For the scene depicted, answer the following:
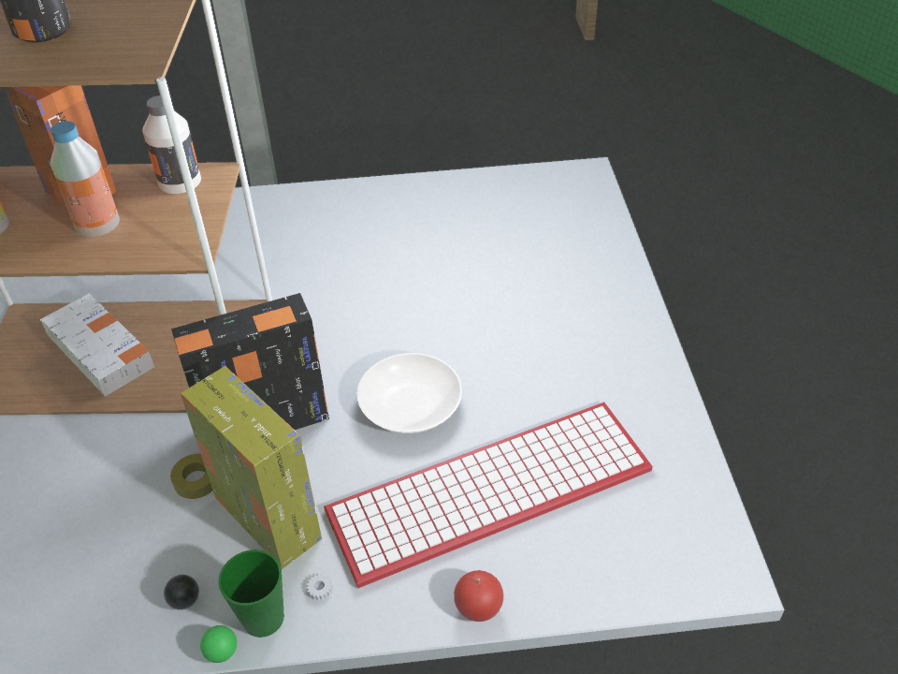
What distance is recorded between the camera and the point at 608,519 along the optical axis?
1.275 m

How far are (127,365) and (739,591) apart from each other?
92.3 cm

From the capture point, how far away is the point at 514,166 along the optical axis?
6.050ft

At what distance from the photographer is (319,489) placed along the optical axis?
1.320 meters

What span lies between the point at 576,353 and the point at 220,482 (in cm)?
57.8

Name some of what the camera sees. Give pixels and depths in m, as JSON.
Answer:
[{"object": "keyboard", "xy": [483, 492], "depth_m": 1.289}, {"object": "ball", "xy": [218, 643], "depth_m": 1.119}]

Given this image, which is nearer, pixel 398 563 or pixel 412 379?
pixel 398 563

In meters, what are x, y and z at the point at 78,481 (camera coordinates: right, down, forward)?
(-0.519, 0.202, 1.339)

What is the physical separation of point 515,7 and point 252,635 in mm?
3056

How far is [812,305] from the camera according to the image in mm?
2494

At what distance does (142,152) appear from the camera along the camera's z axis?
306.2 centimetres

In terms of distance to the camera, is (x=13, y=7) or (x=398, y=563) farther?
(x=398, y=563)

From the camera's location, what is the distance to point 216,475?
4.058 ft

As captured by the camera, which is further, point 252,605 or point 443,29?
point 443,29

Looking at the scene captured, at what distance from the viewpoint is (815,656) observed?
1.819 m

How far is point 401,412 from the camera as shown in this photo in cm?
140.9

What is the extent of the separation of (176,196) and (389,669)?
0.996m

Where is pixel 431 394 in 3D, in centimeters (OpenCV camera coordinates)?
(-2.6, 8.6, 143.2)
